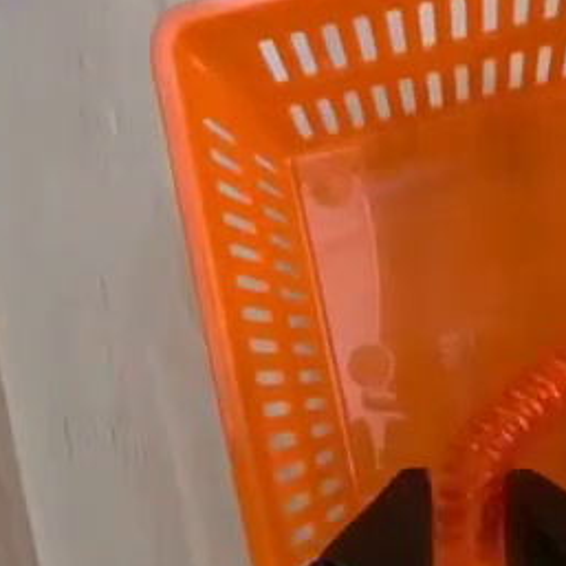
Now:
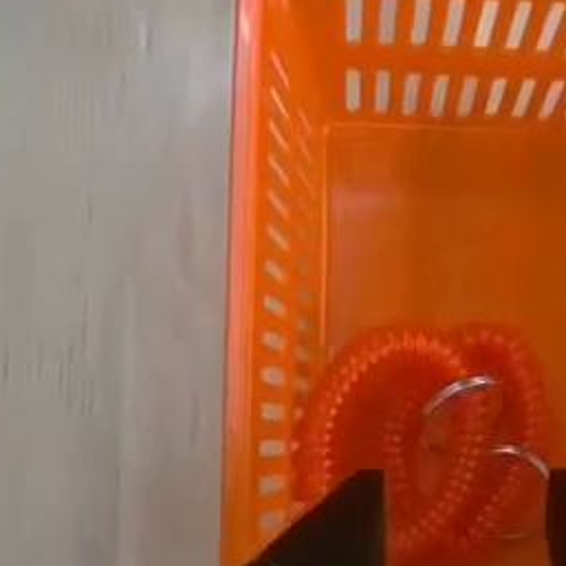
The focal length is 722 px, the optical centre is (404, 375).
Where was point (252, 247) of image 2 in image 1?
[220, 305]
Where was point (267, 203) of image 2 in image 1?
[231, 259]
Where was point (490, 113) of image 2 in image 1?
[436, 104]
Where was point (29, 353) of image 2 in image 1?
[83, 424]
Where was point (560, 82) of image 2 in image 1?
[491, 60]
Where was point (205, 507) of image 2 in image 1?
hidden
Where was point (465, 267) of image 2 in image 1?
[446, 256]
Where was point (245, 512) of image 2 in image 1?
[269, 536]
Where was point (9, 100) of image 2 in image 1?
[15, 208]
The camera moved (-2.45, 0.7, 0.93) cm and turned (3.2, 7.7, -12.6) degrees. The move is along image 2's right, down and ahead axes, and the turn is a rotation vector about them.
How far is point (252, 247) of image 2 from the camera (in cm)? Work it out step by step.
Match in image 1: (220, 305)
Lens distortion: small
Without the rotation = (220, 305) rotated by (-3.2, -7.7, 12.6) degrees = (131, 292)
Shift in x = 131 - 252 = -121 px
Pixels from centre = 131 - 404 = -273 px
Depth = (focal length * move right - pixels from centre * move ahead) / shift = (722 * (-2.45) - (-273) * 0.93) / (-121) = (-1768.9 - (-253.89)) / (-121) = -1515.01 / (-121) = 12.5 cm
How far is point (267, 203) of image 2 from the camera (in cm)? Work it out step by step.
Match in image 1: (231, 259)
Lens distortion: small
Without the rotation = (231, 259) rotated by (-3.2, -7.7, 12.6) degrees = (154, 249)
Shift in x = 154 - 267 = -113 px
Pixels from centre = 154 - 404 = -250 px
Depth = (focal length * move right - pixels from centre * move ahead) / shift = (722 * (-2.45) - (-250) * 0.93) / (-113) = (-1768.9 - (-232.5)) / (-113) = -1536.4 / (-113) = 13.6 cm
